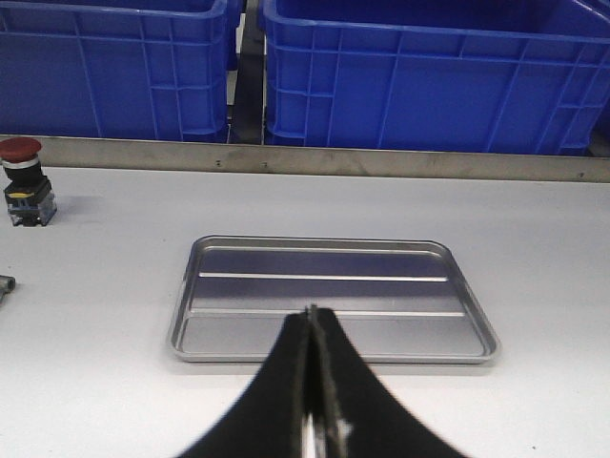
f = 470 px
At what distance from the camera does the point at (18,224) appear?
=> Looks like 45 cm.
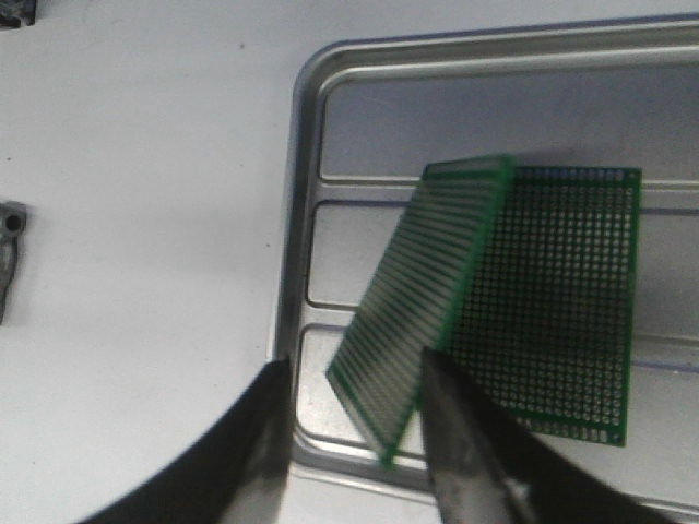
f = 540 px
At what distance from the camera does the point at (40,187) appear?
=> Looks like 24 cm.
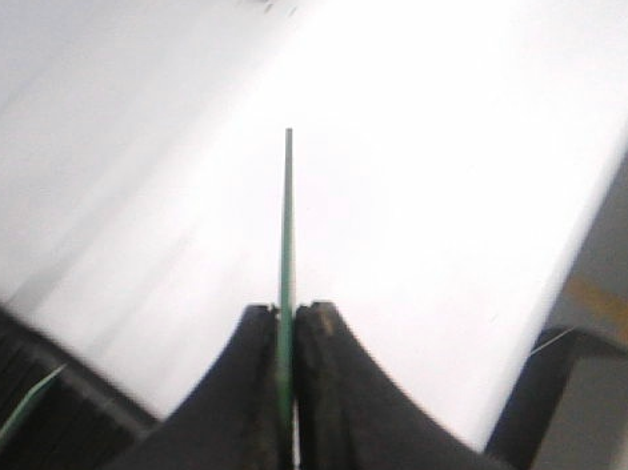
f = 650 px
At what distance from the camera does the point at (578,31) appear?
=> Looks like 38 cm.
